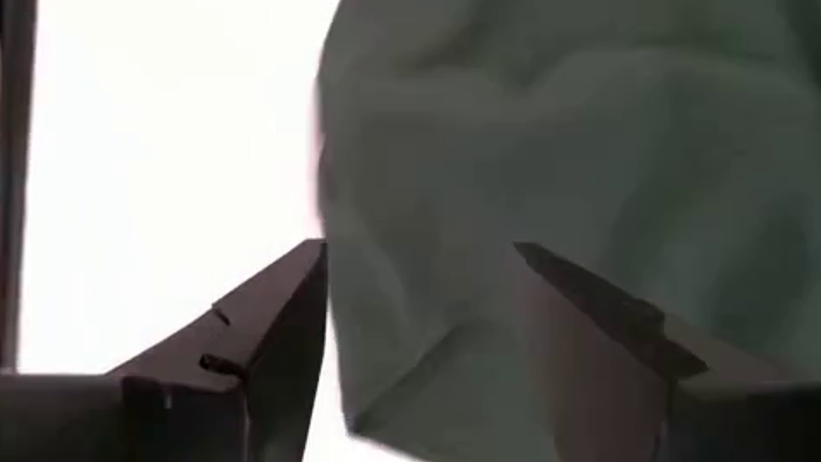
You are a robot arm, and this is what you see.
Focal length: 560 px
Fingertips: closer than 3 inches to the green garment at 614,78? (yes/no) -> no
